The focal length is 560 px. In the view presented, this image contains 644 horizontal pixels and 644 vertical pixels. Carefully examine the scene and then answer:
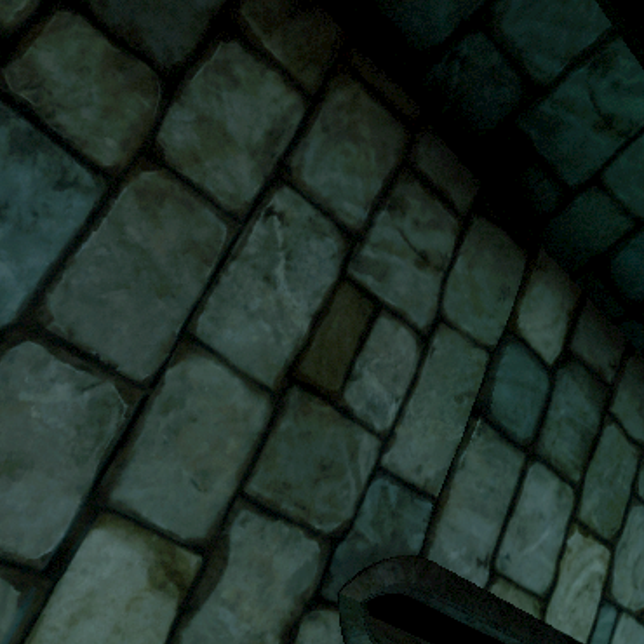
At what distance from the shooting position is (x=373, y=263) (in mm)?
1683

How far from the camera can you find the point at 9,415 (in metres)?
1.11

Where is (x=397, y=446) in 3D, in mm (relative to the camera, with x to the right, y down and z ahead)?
(219, 372, 1720)

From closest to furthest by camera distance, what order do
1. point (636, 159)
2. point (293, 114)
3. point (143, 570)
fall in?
point (143, 570) → point (293, 114) → point (636, 159)

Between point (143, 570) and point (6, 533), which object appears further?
point (143, 570)

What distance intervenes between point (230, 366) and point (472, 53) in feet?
3.85

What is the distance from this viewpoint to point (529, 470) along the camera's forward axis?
2080mm

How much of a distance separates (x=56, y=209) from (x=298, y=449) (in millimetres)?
863

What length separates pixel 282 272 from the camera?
1494 mm

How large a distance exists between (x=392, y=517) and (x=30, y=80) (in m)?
1.50

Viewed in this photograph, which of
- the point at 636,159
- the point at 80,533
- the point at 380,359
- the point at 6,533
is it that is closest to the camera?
the point at 6,533

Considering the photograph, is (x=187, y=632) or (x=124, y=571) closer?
(x=124, y=571)

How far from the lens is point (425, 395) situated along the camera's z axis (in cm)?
179

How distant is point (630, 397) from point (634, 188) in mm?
901

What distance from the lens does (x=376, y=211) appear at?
67.0 inches

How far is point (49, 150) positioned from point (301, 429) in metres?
0.94

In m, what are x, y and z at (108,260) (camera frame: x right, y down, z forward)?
(-0.49, -0.14, 1.23)

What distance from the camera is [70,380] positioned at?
1.18 meters

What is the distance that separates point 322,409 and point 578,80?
50.3 inches

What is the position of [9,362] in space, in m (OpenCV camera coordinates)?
(-0.66, 0.09, 1.11)

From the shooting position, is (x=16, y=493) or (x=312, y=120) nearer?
(x=16, y=493)

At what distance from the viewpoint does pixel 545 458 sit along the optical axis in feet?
6.99

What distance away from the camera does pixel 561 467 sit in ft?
7.18
